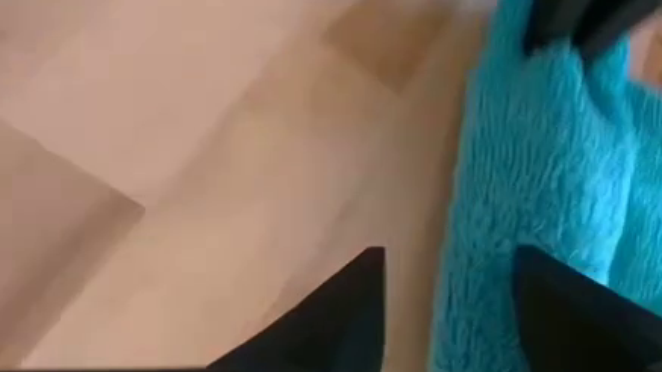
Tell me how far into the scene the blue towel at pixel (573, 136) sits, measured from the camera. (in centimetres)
13.1 cm
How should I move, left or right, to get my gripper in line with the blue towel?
right
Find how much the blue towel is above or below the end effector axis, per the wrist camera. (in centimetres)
up: 2.1 cm
